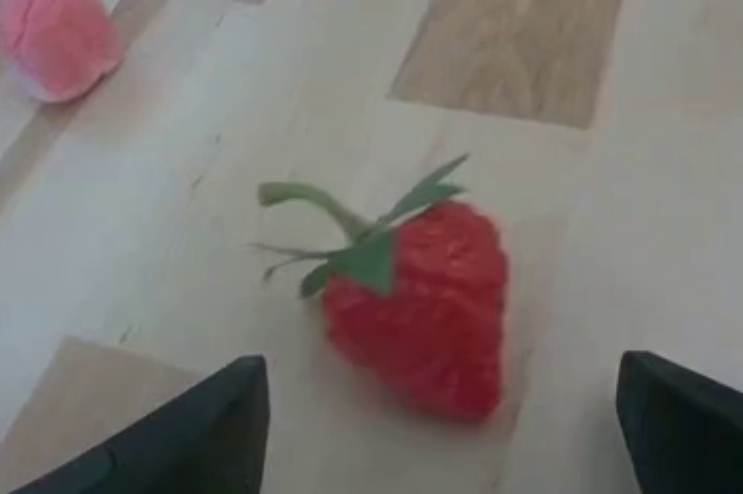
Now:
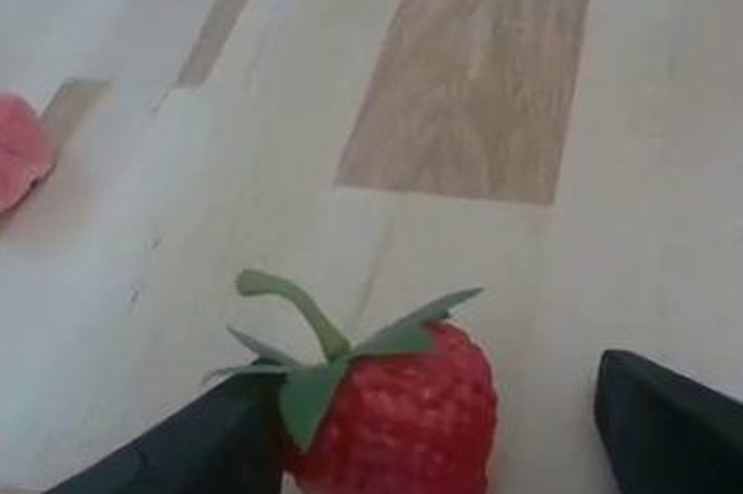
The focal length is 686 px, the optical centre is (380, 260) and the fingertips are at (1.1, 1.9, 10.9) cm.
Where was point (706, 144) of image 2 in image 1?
[729, 91]
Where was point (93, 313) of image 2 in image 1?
[156, 197]
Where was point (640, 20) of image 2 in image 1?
out of view
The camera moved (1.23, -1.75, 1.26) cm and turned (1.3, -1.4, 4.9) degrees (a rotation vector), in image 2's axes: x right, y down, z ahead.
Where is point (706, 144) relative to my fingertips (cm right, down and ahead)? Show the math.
Same point in image 1: (729, 91)
Lens distortion: small
With the camera's turn undone = (729, 91) rotated by (-1.3, 1.4, -4.9) degrees = (733, 75)
Disparity in y = 75 - 144 = -69 px
Pixels from centre = 75 - 260 = -185 px
Depth = (focal length * move down - pixels from centre * move ahead) / disparity = (686 * (-1.75) - (-185) * 1.26) / (-69) = (-1200.5 - (-233.1)) / (-69) = -967.4 / (-69) = 14.0 cm
Right of the camera = (x - centre x) * depth / focal length = (706 - 380) * 14.0 / 686 = 6.7 cm
Down from the camera = (y - centre y) * depth / focal length = (144 - 260) * 14.0 / 686 = -2.4 cm
Offset = (right, down, depth) - fingertips = (6.7, -2.4, 14.0) - (1.1, 1.9, 10.9) = (5.6, -4.3, 3.1) cm
If I closed now, would that point be between the fingertips? no
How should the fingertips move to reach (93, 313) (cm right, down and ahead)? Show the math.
Same point in image 1: (156, 197)
Lens distortion: small
With the camera's turn undone = (156, 197) rotated by (-1.3, 1.4, -4.9) degrees = (171, 232)
Disparity in y = 232 - 313 = -81 px
Pixels from centre = 232 - 260 = -28 px
Depth = (focal length * move down - pixels from centre * move ahead) / disparity = (686 * (-1.75) - (-28) * 1.26) / (-81) = (-1200.5 - (-35.28)) / (-81) = -1165.22 / (-81) = 14.4 cm
Right of the camera = (x - centre x) * depth / focal length = (93 - 380) * 14.4 / 686 = -6.0 cm
Down from the camera = (y - centre y) * depth / focal length = (313 - 260) * 14.4 / 686 = 1.1 cm
Offset = (right, down, depth) - fingertips = (-6.0, 1.1, 14.4) - (1.1, 1.9, 10.9) = (-7.1, -0.8, 3.5) cm
If I closed now, would that point be between the fingertips? no
